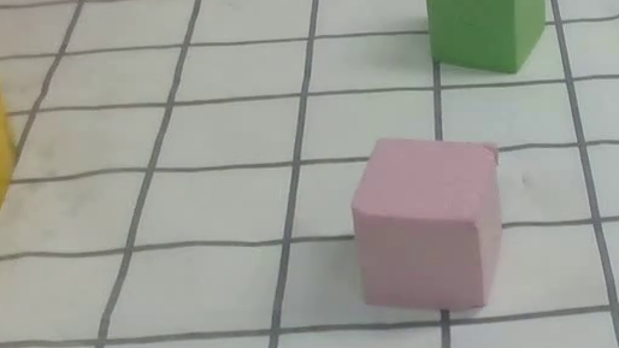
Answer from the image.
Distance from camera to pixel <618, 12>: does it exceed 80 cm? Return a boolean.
False
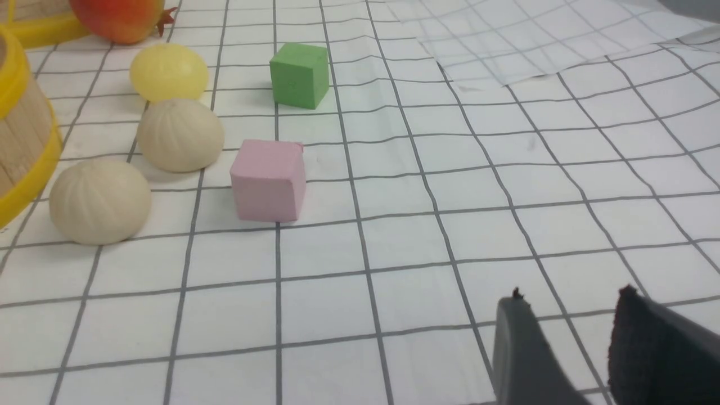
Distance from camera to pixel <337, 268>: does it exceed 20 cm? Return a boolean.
True
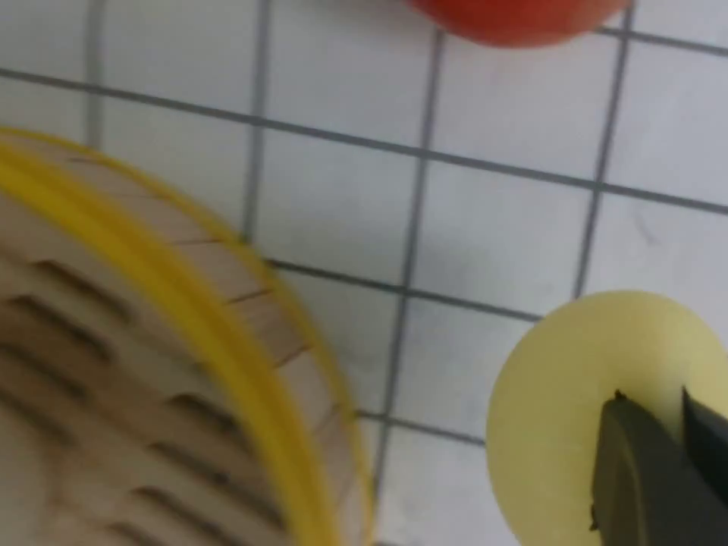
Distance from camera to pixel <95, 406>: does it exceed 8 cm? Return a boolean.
True
